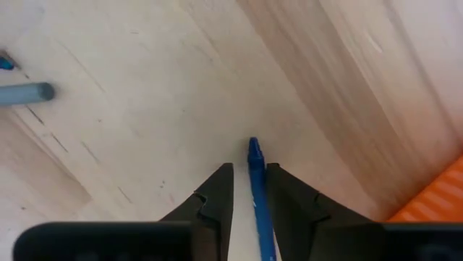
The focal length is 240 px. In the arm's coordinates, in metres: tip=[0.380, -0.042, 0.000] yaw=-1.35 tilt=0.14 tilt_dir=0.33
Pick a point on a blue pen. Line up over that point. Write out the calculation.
Blue pen: at (256, 163)
Where the gripper would land: (252, 172)
Offset right in the picture ≈ 0.001 m
Offset up in the picture ≈ 0.005 m
Picture right, in the arm's axes = (cos(yaw), sin(yaw)) = (cos(-1.35), sin(-1.35)) = (0.219, -0.976)
Picture up, in the arm's axes = (-sin(yaw), cos(yaw)) = (0.976, 0.219)
Move = offset right × picture right + offset up × picture up = 0.001 × (0.219, -0.976) + 0.005 × (0.976, 0.219) = (0.005, 0.000) m
New position = tip + move = (0.380, -0.042) + (0.005, 0.000) = (0.385, -0.042) m
Length of the move = √(0.005² + 0.000²) = 0.005 m
Lined up to begin with (within 0.02 m)? 0.005 < 0.02, so yes
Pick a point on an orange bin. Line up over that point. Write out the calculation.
Orange bin: at (436, 206)
Where the gripper would land: (252, 172)
Offset right in the picture ≈ 0.082 m
Offset up in the picture ≈ -0.012 m
Picture right, in the arm's axes = (cos(yaw), sin(yaw)) = (cos(-1.35), sin(-1.35)) = (0.219, -0.976)
Picture up, in the arm's axes = (-sin(yaw), cos(yaw)) = (0.976, 0.219)
Move = offset right × picture right + offset up × picture up = 0.082 × (0.219, -0.976) + (-0.012) × (0.976, 0.219) = (0.006, -0.083) m
New position = tip + move = (0.380, -0.042) + (0.006, -0.083) = (0.386, -0.125) m
Length of the move = √(0.006² + (-0.083)²) = 0.083 m
Lined up to begin with (within 0.02 m)? 0.083 ≥ 0.02, so no
